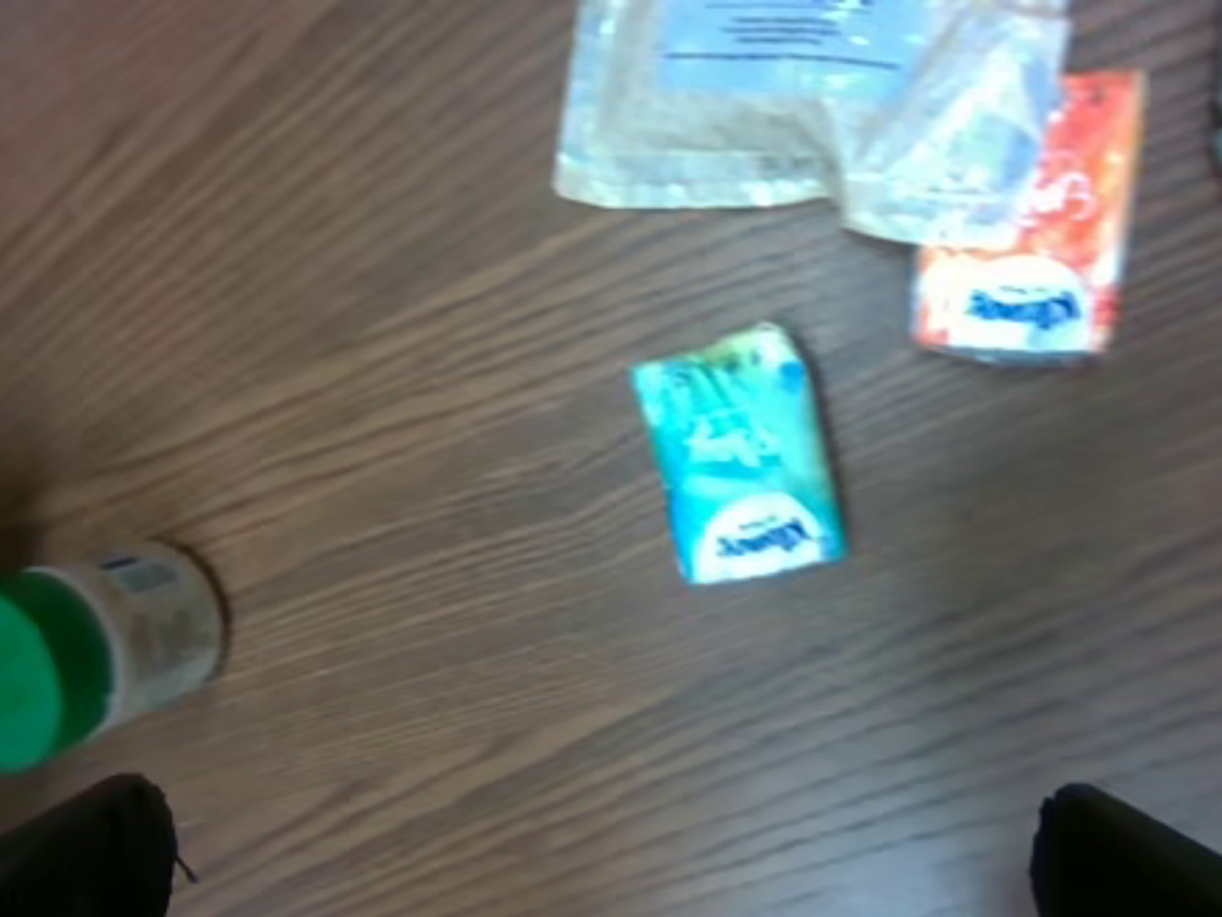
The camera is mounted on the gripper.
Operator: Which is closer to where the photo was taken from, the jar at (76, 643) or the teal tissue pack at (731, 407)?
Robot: the teal tissue pack
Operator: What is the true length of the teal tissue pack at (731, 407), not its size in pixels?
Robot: 72 millimeters
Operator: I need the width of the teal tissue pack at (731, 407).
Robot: 50 millimeters
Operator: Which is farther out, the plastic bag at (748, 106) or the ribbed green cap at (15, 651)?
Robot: the ribbed green cap
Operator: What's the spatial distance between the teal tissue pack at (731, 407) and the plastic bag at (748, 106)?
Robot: 87 millimeters
